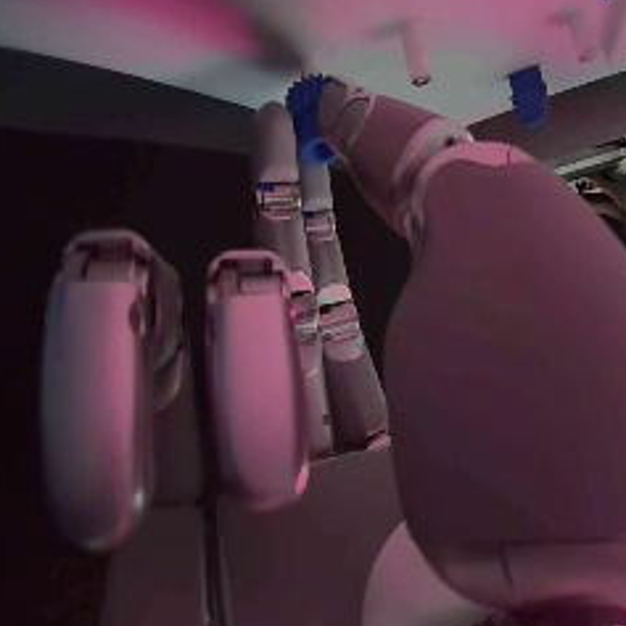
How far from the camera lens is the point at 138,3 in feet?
0.257

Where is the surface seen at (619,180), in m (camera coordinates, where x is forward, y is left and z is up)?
(1.165, -1.383, 0.448)

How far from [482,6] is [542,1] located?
27 millimetres

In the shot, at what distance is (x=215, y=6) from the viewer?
3.44 inches

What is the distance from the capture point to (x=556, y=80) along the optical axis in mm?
161

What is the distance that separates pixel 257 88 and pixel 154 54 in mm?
49

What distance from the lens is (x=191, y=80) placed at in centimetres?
12.2

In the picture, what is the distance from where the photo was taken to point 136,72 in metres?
0.108

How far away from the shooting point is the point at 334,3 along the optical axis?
95 millimetres

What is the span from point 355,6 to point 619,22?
12.1cm

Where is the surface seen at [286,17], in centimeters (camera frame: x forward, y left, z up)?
(9.9, 1.2, 7.4)

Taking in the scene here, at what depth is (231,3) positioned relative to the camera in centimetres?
8.8

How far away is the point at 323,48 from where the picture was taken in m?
0.119

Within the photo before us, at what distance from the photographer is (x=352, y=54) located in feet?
0.411

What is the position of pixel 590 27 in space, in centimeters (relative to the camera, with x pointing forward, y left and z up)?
(9.9, -11.6, 9.7)
